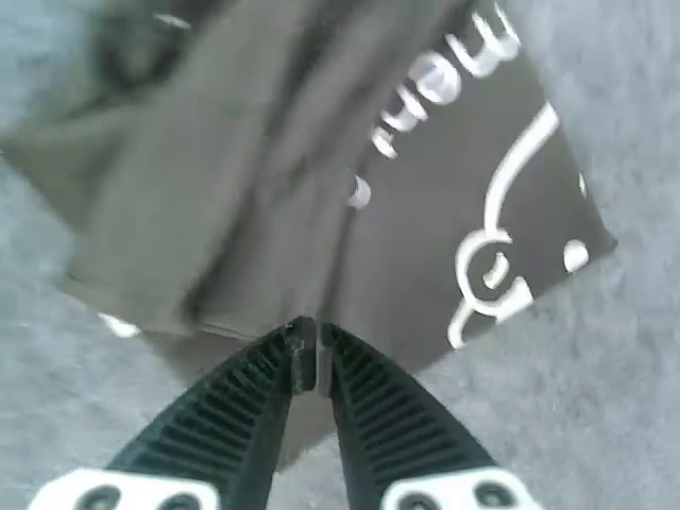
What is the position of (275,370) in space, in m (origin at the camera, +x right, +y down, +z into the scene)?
(-0.017, 0.027, 0.111)

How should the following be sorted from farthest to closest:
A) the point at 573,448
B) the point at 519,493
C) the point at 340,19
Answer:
the point at 573,448, the point at 340,19, the point at 519,493

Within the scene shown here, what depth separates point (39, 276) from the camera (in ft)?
0.59

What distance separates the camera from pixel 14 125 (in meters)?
0.16

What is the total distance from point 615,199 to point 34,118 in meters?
0.21

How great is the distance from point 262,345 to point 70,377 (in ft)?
0.41

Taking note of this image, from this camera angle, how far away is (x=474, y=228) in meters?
0.18

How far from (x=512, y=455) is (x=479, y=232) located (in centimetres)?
11.3

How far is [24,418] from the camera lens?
8.00 inches

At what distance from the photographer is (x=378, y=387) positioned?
0.345 ft

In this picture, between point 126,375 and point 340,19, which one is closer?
point 340,19

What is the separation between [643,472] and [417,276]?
15.8 centimetres

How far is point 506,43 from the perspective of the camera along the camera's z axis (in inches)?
6.26

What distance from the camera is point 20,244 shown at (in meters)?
0.18

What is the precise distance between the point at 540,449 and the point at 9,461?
0.24 meters

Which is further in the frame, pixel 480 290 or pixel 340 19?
pixel 480 290

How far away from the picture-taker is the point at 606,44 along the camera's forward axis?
6.43 inches

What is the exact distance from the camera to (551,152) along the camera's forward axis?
0.17m

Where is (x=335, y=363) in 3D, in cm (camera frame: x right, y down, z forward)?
(-0.4, 2.6, 11.6)

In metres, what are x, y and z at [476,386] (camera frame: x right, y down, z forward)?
(0.055, 0.057, 0.208)

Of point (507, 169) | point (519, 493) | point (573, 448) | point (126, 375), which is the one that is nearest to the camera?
point (519, 493)

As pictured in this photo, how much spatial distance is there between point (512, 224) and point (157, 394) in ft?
0.52
